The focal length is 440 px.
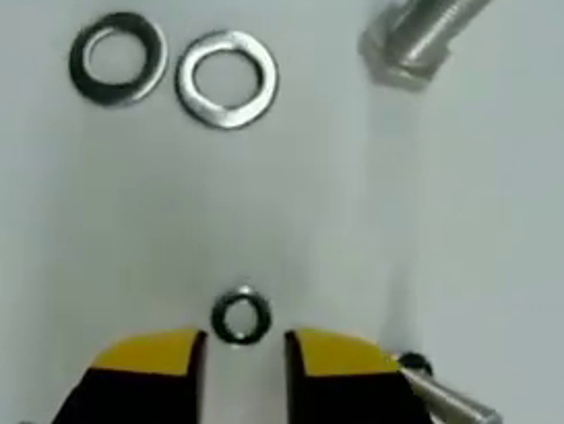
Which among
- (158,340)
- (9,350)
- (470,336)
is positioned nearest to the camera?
(158,340)

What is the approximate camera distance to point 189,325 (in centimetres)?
13.4

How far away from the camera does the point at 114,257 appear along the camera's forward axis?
132 millimetres

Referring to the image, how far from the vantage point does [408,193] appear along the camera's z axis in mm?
148

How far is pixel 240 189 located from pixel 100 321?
0.063 meters

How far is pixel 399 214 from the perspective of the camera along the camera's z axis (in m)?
0.147

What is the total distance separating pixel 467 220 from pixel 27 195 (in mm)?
154

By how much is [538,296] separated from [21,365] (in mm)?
191

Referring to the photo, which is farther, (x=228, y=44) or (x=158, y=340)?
(x=228, y=44)

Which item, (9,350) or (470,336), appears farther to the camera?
(470,336)

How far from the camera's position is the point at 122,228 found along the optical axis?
0.437 feet

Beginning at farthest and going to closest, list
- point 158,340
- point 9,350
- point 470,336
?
point 470,336, point 9,350, point 158,340

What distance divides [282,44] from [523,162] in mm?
106

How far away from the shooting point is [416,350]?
144 millimetres

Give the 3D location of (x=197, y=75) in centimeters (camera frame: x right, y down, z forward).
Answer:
(-2.8, -4.6, 14.1)

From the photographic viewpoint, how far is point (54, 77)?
0.437 ft

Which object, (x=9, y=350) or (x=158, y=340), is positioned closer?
(x=158, y=340)

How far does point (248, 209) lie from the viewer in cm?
14.0

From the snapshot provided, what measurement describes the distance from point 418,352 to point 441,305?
18 mm

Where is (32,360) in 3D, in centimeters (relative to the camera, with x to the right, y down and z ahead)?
(-8.1, 5.4, 12.5)

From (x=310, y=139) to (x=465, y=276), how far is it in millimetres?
75

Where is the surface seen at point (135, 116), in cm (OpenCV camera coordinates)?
(-4.8, -3.1, 13.7)

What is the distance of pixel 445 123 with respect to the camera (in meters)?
0.153
